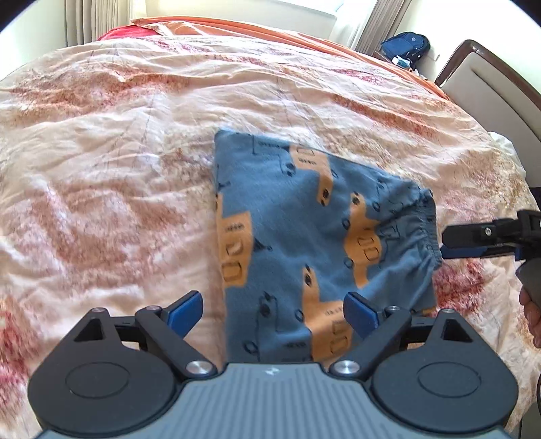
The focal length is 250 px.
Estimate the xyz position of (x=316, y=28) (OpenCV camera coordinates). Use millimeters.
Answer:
(436, -2071, 1863)

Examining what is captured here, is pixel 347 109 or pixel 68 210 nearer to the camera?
pixel 68 210

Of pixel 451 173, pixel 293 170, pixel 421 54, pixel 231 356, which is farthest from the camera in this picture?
pixel 421 54

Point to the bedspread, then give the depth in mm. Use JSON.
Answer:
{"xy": [112, 176], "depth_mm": 195}

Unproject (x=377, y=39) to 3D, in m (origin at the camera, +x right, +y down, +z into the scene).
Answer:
(1.048, -1.965, 1.789)

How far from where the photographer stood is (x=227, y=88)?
0.32 metres

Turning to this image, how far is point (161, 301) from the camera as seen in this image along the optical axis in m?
0.16

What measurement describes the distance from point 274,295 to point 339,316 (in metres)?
0.05

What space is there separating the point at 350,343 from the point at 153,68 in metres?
0.46

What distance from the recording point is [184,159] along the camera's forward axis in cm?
23.2

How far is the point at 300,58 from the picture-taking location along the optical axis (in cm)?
59.1

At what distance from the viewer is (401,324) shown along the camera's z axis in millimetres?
78

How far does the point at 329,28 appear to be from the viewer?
1879 mm

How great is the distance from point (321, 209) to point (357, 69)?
2.440ft

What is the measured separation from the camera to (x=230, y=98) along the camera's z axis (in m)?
0.31

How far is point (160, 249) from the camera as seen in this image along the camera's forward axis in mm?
181

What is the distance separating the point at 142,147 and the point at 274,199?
0.15 meters

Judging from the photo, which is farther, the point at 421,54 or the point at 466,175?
the point at 421,54
